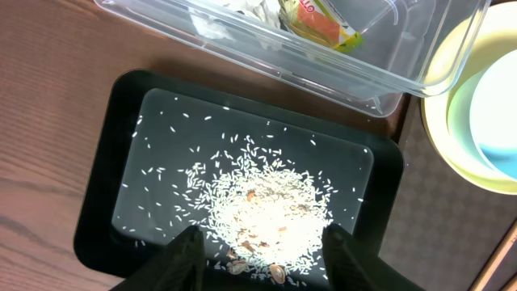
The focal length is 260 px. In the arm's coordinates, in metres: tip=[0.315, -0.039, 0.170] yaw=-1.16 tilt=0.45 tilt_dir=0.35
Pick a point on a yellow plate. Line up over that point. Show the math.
Yellow plate: at (496, 40)
Where the gripper would land: (254, 177)
Error right in the picture ~ 0.243 m
Error up in the picture ~ 0.142 m
Picture right, in the arm's axes = (cos(yaw), sin(yaw)) = (cos(-1.16), sin(-1.16)) = (0.399, -0.917)
Picture up, in the arm's axes = (-sin(yaw), cos(yaw)) = (0.917, 0.399)
Move = error right * picture right + error up * picture up = 0.243 * (0.399, -0.917) + 0.142 * (0.917, 0.399) = (0.227, -0.166) m
Goal = tip + move = (0.315, -0.039) + (0.227, -0.166) = (0.542, -0.205) m
Distance to move = sqrt(0.227**2 + (-0.166)**2) = 0.281 m
Already lined up (within 0.02 m)? 0.281 >= 0.02, so no
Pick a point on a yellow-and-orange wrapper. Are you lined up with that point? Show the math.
Yellow-and-orange wrapper: at (311, 17)
Where the gripper would land: (254, 177)
Error right in the picture ~ 0.053 m
Error up in the picture ~ 0.157 m
Picture right, in the arm's axes = (cos(yaw), sin(yaw)) = (cos(-1.16), sin(-1.16)) = (0.399, -0.917)
Picture up, in the arm's axes = (-sin(yaw), cos(yaw)) = (0.917, 0.399)
Move = error right * picture right + error up * picture up = 0.053 * (0.399, -0.917) + 0.157 * (0.917, 0.399) = (0.165, 0.014) m
Goal = tip + move = (0.315, -0.039) + (0.165, 0.014) = (0.480, -0.025) m
Distance to move = sqrt(0.165**2 + 0.014**2) = 0.166 m
Lined up (within 0.02 m)? 0.166 >= 0.02, so no
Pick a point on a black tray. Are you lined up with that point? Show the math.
Black tray: at (108, 254)
Where the gripper would land: (254, 177)
Error right in the picture ~ -0.145 m
Error up in the picture ~ -0.078 m
Picture right, in the arm's axes = (cos(yaw), sin(yaw)) = (cos(-1.16), sin(-1.16)) = (0.399, -0.917)
Picture up, in the arm's axes = (-sin(yaw), cos(yaw)) = (0.917, 0.399)
Move = error right * picture right + error up * picture up = -0.145 * (0.399, -0.917) + (-0.078) * (0.917, 0.399) = (-0.129, 0.102) m
Goal = tip + move = (0.315, -0.039) + (-0.129, 0.102) = (0.186, 0.063) m
Distance to move = sqrt((-0.129)**2 + 0.102**2) = 0.164 m
Lined up (within 0.02 m)? 0.164 >= 0.02, so no
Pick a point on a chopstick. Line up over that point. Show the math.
Chopstick: at (483, 279)
Where the gripper would land: (254, 177)
Error right in the picture ~ 0.242 m
Error up in the picture ~ -0.105 m
Picture right, in the arm's axes = (cos(yaw), sin(yaw)) = (cos(-1.16), sin(-1.16)) = (0.399, -0.917)
Picture up, in the arm's axes = (-sin(yaw), cos(yaw)) = (0.917, 0.399)
Move = error right * picture right + error up * picture up = 0.242 * (0.399, -0.917) + (-0.105) * (0.917, 0.399) = (0.000, -0.264) m
Goal = tip + move = (0.315, -0.039) + (0.000, -0.264) = (0.315, -0.303) m
Distance to move = sqrt(0.000**2 + (-0.264)**2) = 0.264 m
Already lined up (within 0.02 m)? 0.264 >= 0.02, so no
